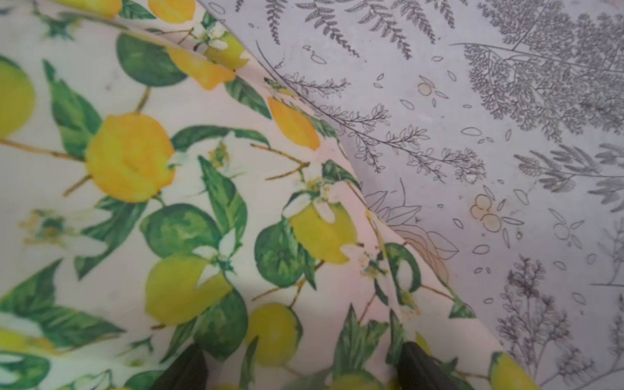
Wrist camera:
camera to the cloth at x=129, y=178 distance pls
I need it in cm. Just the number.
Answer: 8.2
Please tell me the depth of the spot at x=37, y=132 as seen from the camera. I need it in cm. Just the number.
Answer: 7.2
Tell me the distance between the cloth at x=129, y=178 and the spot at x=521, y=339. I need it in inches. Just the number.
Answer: 6.7
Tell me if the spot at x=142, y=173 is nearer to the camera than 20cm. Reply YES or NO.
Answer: YES
